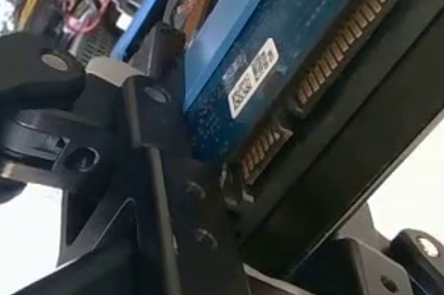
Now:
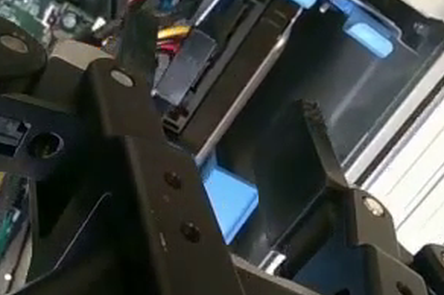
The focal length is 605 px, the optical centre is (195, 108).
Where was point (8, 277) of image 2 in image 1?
hidden
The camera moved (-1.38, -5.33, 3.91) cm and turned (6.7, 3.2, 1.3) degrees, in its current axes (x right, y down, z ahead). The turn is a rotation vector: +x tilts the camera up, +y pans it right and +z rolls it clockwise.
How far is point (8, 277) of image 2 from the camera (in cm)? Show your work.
Same point in image 1: hidden, so can't triangulate
Estimated depth ~ 31.4 cm
